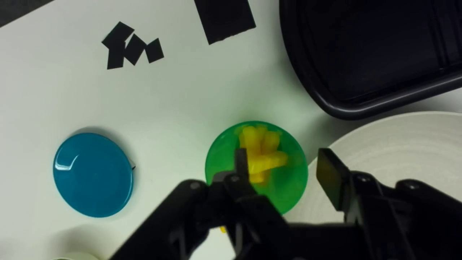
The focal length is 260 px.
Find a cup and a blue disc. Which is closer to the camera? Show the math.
Cup: at (279, 179), depth ≈ 20.9 cm
Blue disc: at (93, 174), depth ≈ 30.3 cm
Compare the depths: 20.9 < 30.3
Answer: cup
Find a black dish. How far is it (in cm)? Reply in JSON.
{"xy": [371, 53], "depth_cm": 24.8}
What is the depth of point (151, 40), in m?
0.277
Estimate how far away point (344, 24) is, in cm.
24.7
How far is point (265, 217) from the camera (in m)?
0.092
